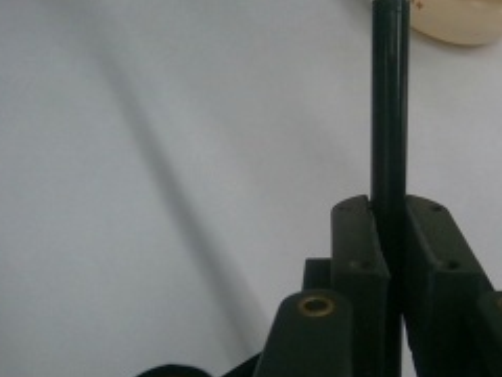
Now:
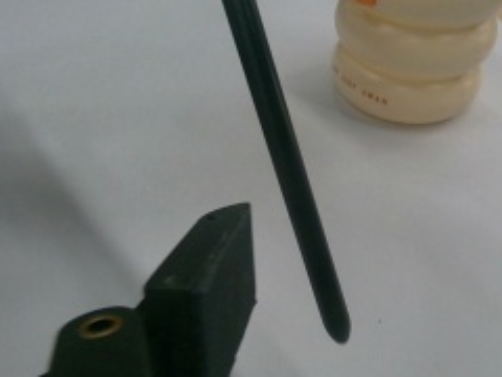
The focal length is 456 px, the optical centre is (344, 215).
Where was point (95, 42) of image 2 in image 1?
out of view
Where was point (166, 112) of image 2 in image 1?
out of view
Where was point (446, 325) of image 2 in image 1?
hidden
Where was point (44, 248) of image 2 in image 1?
out of view
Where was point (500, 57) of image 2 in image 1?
out of view
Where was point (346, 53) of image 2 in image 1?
out of view
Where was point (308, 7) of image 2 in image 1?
out of view
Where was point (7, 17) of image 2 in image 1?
out of view
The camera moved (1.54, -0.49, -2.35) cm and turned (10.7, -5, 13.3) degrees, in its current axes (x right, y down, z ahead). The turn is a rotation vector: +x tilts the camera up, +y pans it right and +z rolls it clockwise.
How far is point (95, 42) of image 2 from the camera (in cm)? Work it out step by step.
Match in image 1: out of view, so can't triangulate
Depth ~ 33.3 cm
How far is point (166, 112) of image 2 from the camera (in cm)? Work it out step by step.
Match in image 1: out of view, so can't triangulate
Depth ~ 28.7 cm
